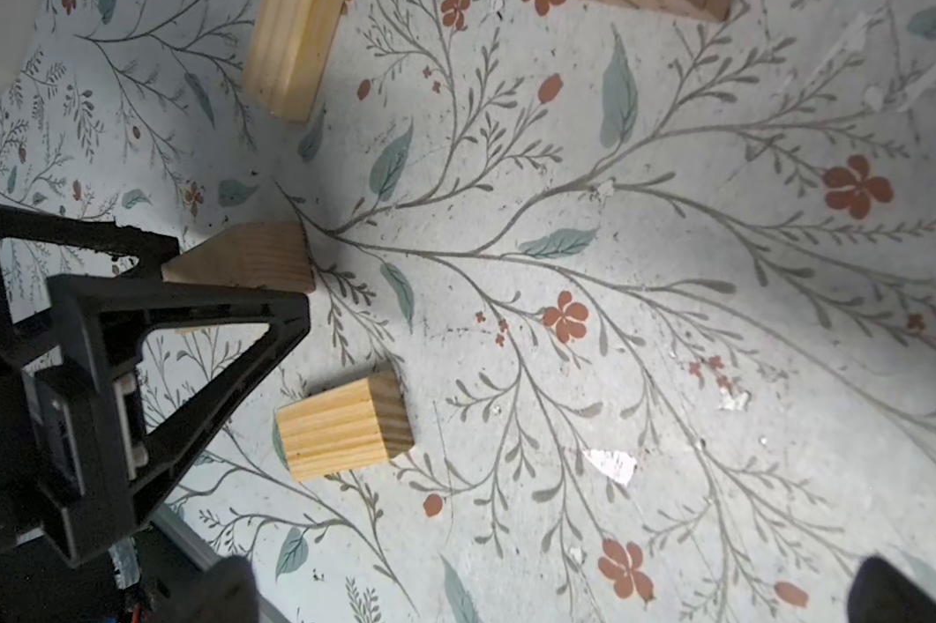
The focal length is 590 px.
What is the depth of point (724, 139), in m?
0.158
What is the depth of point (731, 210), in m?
0.158
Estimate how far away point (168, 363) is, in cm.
31.5
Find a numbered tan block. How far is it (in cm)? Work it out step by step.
Position in the image: (347, 427)
Edges: (332, 390), (358, 468)
Span in the image = sqrt((358 - 332)^2 + (468 - 390)^2) = 82 px
True span ≈ 2.9 cm
Depth = focal length * true span / span in the image = 590 * 2.9 / 82 = 20.9 cm
